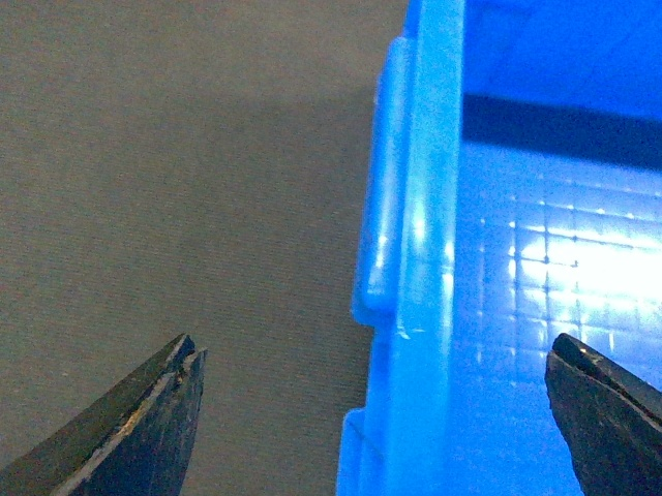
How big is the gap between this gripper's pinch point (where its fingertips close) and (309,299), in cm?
17.8

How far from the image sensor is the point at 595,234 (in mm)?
300

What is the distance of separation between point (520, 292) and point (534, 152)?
113mm

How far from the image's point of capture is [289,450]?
24.7cm

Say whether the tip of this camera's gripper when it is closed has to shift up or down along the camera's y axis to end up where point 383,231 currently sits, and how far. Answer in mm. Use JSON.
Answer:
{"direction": "up", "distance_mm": 30}

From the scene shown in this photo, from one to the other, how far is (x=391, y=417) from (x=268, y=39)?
13.50 inches

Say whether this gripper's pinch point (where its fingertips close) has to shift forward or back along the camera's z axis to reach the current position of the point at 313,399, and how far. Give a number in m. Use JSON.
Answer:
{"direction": "forward", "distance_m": 0.156}

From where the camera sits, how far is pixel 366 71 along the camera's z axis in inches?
13.58

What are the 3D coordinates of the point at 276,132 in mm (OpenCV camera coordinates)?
(-47, -95, 318)

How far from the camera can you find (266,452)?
246mm

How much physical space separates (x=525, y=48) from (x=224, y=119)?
21.7 centimetres

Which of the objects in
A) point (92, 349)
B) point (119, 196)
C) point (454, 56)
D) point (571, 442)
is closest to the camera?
point (571, 442)

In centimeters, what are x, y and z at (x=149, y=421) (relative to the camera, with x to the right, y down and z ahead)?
(-3.5, 3.1, 7.9)

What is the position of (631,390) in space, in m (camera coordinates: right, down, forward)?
(0.055, 0.025, 0.079)

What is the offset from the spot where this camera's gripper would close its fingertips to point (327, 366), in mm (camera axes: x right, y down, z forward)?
(-16, 45, 163)

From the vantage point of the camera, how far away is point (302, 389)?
0.845ft

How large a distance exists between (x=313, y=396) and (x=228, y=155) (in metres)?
0.181

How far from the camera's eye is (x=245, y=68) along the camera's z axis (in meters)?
0.337

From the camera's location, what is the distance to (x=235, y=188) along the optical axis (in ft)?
0.982

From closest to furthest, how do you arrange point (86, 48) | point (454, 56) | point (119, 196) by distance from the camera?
point (454, 56), point (119, 196), point (86, 48)

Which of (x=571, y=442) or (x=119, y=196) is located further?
(x=119, y=196)

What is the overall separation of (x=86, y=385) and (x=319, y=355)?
13.9 centimetres

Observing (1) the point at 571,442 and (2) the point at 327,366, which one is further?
(2) the point at 327,366

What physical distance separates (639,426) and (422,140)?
0.080m

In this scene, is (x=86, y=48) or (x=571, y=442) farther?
(x=86, y=48)

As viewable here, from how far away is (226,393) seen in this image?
25.4 cm

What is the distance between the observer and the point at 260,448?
0.246 m
